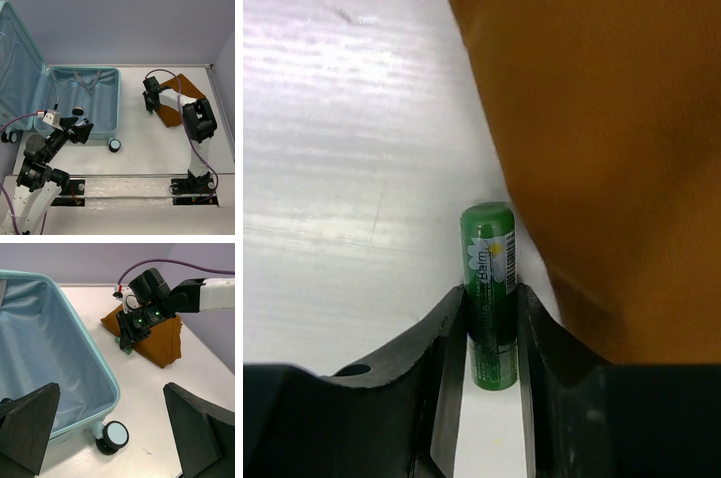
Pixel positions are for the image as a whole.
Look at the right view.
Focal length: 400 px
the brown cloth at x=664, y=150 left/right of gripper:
Right.
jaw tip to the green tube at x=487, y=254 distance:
3.0 centimetres.
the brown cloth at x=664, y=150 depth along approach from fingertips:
1.5 centimetres.
